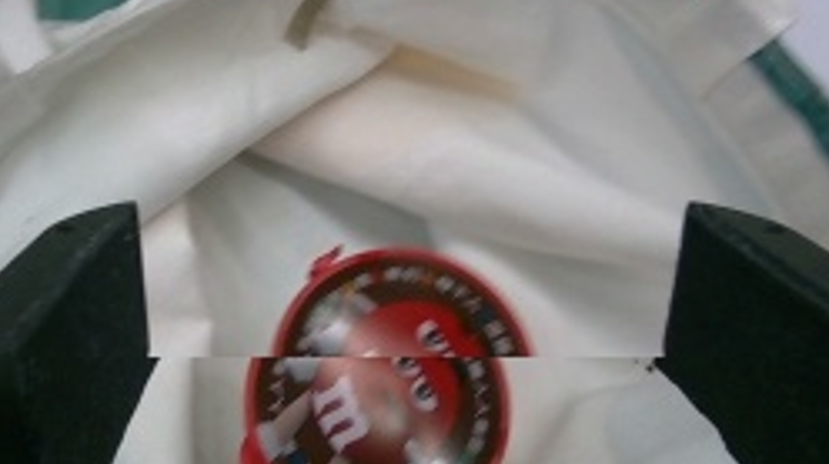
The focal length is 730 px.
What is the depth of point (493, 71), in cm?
25.5
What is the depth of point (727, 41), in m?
0.200
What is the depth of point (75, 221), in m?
0.091
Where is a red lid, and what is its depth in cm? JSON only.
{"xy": [376, 412], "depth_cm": 16.2}
